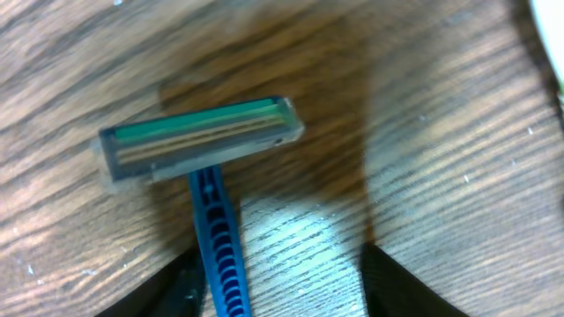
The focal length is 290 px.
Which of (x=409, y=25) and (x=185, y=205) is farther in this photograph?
(x=185, y=205)

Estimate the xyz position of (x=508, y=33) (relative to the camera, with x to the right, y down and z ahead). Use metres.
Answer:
(0.055, -0.030, 0.068)

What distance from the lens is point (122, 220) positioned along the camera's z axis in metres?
0.091

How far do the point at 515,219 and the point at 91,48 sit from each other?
0.132m

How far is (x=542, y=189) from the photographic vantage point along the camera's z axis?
8.6 centimetres

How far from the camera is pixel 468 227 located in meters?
0.091

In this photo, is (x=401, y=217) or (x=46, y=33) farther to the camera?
(x=401, y=217)

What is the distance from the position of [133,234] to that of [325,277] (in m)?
0.067

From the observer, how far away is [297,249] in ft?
0.312

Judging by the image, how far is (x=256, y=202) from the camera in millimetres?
88

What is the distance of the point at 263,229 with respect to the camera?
92 mm

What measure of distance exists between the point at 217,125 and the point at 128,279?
7.2 centimetres

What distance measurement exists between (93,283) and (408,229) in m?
0.111

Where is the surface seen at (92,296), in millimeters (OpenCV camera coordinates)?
(-69, 51, 105)

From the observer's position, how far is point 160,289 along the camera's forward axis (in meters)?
0.064

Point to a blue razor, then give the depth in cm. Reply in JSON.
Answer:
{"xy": [202, 139], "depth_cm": 6.7}

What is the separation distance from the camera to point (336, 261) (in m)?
0.097
